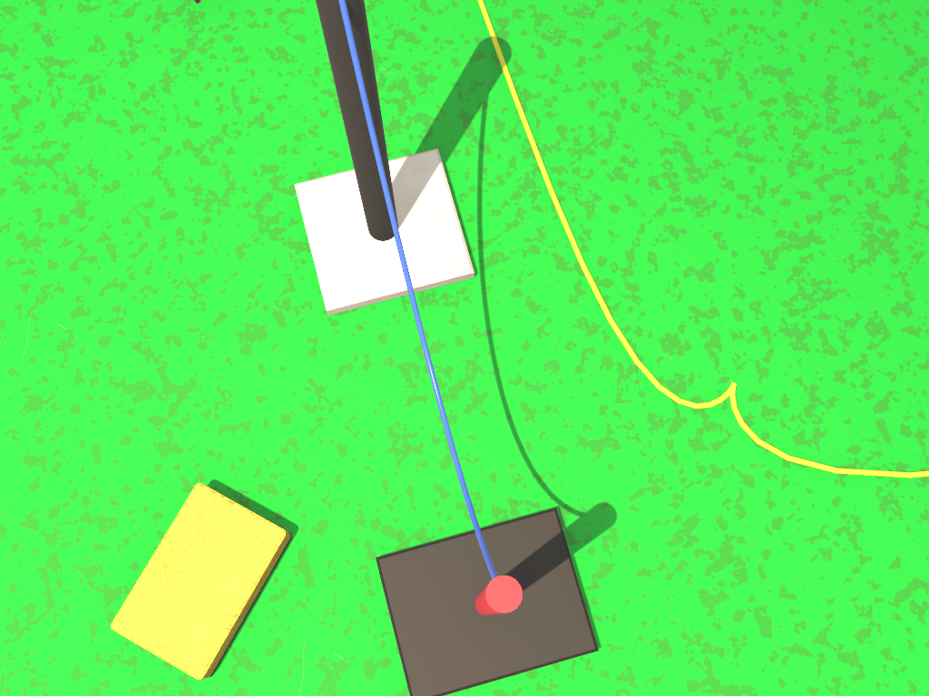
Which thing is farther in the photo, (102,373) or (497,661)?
(102,373)

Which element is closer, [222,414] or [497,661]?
[497,661]

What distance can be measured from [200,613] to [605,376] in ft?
1.049

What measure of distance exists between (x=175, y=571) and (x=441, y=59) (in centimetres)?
42.9

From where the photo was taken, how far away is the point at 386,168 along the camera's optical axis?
0.645 m

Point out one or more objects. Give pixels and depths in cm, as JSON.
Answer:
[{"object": "sponge", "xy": [201, 582], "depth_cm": 67.3}]

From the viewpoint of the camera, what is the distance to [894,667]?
2.268 feet

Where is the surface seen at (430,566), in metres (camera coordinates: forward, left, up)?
(0.691, 0.023, -0.147)

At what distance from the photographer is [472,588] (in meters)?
0.688

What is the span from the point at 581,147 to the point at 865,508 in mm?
333

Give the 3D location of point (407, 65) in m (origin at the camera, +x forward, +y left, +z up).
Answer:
(0.803, 0.044, 0.220)

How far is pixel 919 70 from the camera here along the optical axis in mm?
805

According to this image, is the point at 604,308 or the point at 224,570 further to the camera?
the point at 604,308

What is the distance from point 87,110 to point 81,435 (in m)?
0.253

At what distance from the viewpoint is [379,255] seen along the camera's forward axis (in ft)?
2.452

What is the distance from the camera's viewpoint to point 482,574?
690 mm

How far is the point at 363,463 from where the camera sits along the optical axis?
72.4 cm

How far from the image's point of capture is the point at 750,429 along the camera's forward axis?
729 millimetres
